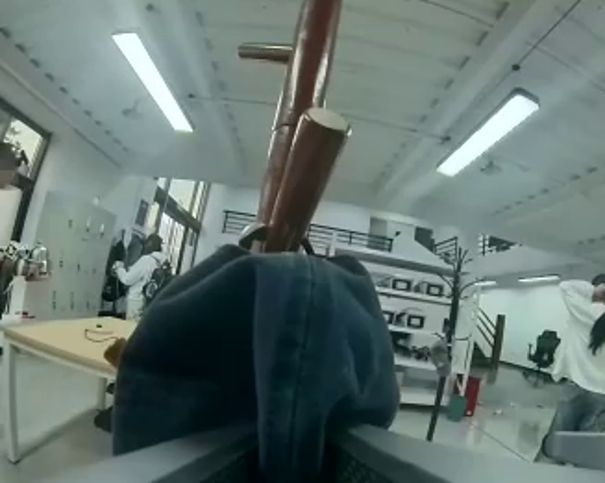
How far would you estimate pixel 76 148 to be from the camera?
292.3 cm

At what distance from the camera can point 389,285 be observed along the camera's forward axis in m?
3.324

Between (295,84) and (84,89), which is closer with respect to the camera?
(295,84)

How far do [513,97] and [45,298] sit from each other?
14.093 ft

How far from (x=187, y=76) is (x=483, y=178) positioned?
130.47 inches

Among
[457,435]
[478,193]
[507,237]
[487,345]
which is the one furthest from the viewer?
[487,345]

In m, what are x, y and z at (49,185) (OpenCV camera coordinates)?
(-2.925, -0.761, 2.605)

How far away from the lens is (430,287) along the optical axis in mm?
3339

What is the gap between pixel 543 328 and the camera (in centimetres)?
458.6

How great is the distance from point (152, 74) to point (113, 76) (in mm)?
952

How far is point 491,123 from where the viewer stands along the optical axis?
67.15 inches

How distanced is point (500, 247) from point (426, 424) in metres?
4.444

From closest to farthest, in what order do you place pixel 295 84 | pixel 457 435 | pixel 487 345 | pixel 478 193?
pixel 295 84 < pixel 457 435 < pixel 478 193 < pixel 487 345

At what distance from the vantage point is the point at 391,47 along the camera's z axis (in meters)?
1.727

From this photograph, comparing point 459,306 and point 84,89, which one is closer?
point 84,89

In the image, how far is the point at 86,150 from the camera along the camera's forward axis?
3082mm

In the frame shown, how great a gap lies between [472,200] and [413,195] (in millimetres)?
859

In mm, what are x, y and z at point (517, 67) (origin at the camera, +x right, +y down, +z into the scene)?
(1454, -1252, 1545)

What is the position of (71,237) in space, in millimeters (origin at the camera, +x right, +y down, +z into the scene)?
(-2514, -126, 2547)

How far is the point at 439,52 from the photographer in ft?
5.459

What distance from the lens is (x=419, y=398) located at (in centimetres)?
302.5

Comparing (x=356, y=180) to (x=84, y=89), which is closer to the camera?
(x=84, y=89)

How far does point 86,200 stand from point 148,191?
2.003 metres
